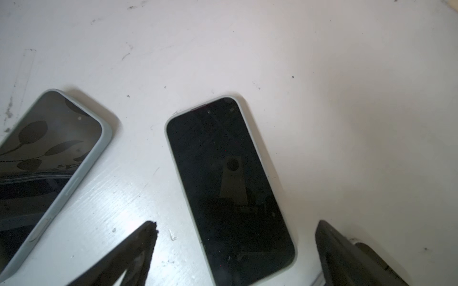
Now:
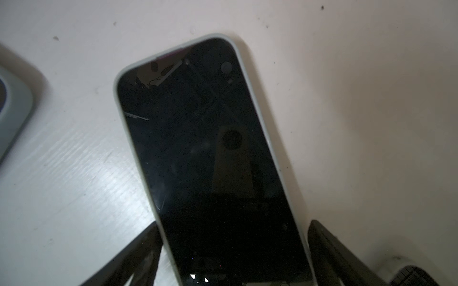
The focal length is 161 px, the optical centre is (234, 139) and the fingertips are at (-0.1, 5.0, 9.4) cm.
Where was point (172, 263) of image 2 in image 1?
[200, 242]
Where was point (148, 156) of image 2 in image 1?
[185, 170]
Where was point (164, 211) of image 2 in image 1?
[195, 207]
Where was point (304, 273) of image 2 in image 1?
[287, 249]
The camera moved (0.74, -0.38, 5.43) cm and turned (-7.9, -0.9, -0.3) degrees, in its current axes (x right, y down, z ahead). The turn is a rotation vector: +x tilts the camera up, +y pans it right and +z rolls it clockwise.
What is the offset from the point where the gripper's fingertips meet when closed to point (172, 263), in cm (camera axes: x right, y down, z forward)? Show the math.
Same point in image 1: (200, 242)
Lens distortion: small
Without the rotation = (200, 242) rotated by (7.9, 0.9, 0.3) degrees = (205, 213)
Parallax in y = 213 - 263 = -50 px
Pixels from centre = 213 - 139 = 74 px
Depth = (focal length × move down - pixels from centre × move ahead) / parallax = (161 × (-0.38) - 74 × 5.43) / (-50) = (-61.18 - 401.82) / (-50) = -463 / (-50) = 9.3 cm
Right of the camera ≈ -3.6 cm
Down from the camera ≈ 6.7 cm
From the fingertips = (right, down, depth) - fingertips = (-3.6, 6.7, 9.3) - (-0.1, 5.0, 9.4) = (-3.5, 1.7, -0.1) cm
Is that point where the fingertips would close? maybe
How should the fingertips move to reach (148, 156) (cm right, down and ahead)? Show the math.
Same point in image 1: (185, 170)
Lens distortion: small
Without the rotation = (185, 170) rotated by (7.9, 0.9, 0.3) degrees = (188, 147)
Parallax in x = 188 - 148 = 40 px
Pixels from centre = 188 - 234 = -46 px
Depth = (focal length × move right - pixels from centre × move ahead) / parallax = (161 × 0.74 - (-46) × 5.43) / 40 = (119.14 - (-249.78)) / 40 = 368.92 / 40 = 9.2 cm
Right of the camera = (x - centre x) × depth / focal length = (148 - 234) × 9.2 / 161 = -4.9 cm
Down from the camera = (y - centre y) × depth / focal length = (156 - 139) × 9.2 / 161 = 1.0 cm
From the fingertips = (right, down, depth) - fingertips = (-4.9, 1.0, 9.2) - (-0.1, 5.0, 9.4) = (-4.8, -4.0, -0.2) cm
Is that point where the fingertips would close? no
